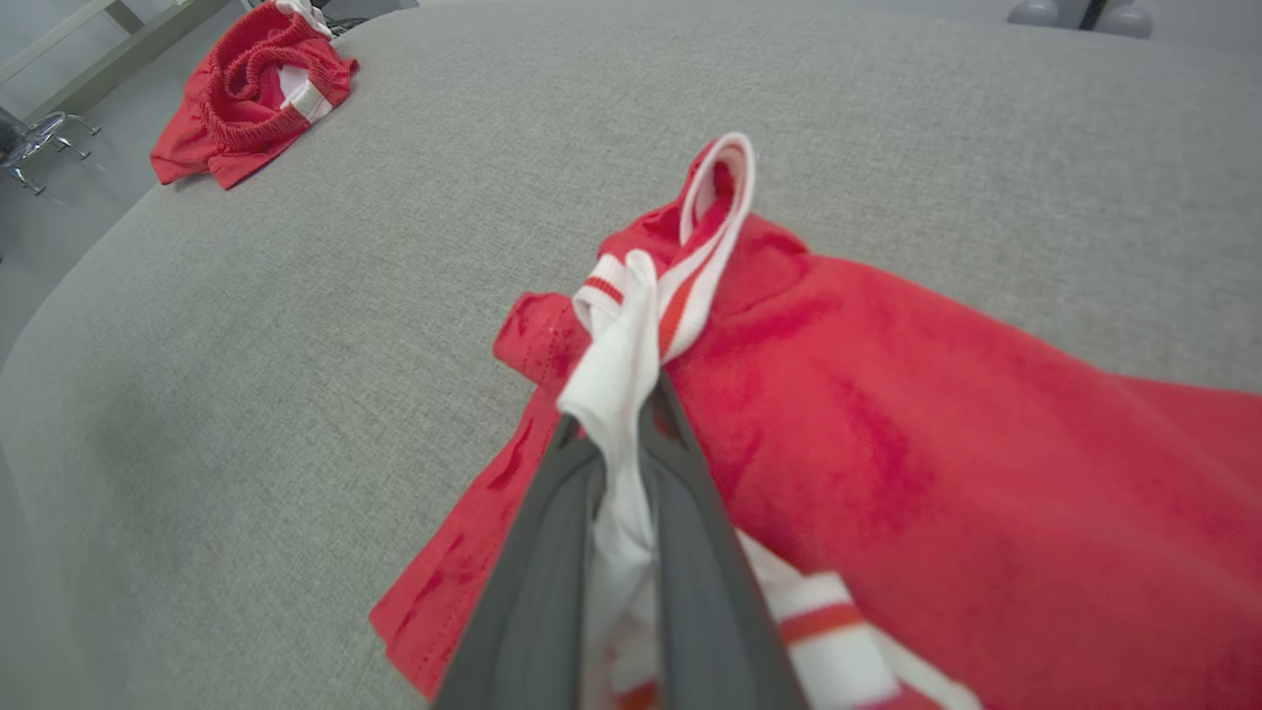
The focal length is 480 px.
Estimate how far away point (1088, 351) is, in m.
0.129
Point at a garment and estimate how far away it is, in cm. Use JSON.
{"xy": [269, 82], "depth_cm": 34.0}
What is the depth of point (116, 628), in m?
0.182
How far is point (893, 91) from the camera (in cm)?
20.9
